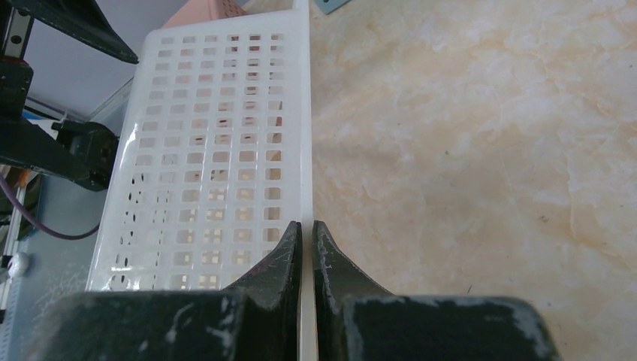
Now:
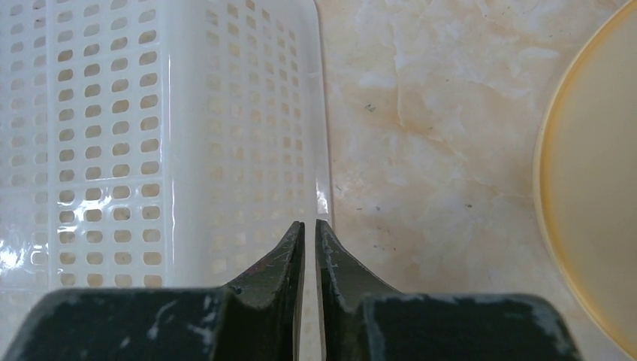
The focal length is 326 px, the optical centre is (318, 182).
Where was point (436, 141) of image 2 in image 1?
[610, 255]
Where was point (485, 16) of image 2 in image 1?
out of view
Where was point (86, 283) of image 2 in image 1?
hidden
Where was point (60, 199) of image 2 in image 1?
hidden
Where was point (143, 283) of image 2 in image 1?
hidden
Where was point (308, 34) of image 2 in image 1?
[490, 156]
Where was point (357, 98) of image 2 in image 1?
[532, 210]
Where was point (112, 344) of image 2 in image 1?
on the gripper
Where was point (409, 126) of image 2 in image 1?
[581, 239]
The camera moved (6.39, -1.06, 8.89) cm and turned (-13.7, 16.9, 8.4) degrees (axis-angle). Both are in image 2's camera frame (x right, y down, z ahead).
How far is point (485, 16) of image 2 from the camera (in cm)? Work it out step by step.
Same point in image 1: out of view, so can't triangulate
Depth by eye ≈ 19.8 cm
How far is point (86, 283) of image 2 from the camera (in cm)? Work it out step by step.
Same point in image 1: hidden, so can't triangulate
Depth by eye ≈ 14.1 cm
